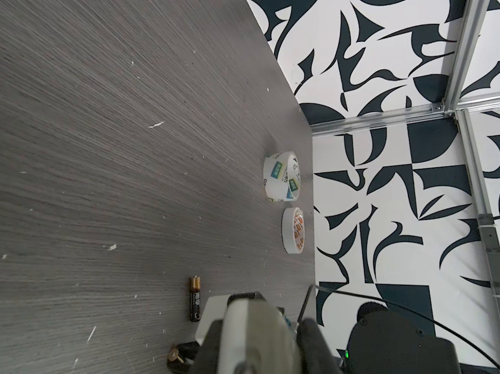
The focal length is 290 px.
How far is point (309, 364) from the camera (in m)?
0.070
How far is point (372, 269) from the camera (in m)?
0.843
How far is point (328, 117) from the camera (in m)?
0.990
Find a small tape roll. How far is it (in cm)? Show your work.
Position in the image: (281, 167)
Edges: (280, 153), (282, 201)
Span in pixels = √((282 - 280)² + (201 - 153)²) = 48 px
Real span ≈ 8.3 cm
Distance from the camera = focal length × real span / span in pixels = 290 × 8.3 / 48 = 50.1 cm
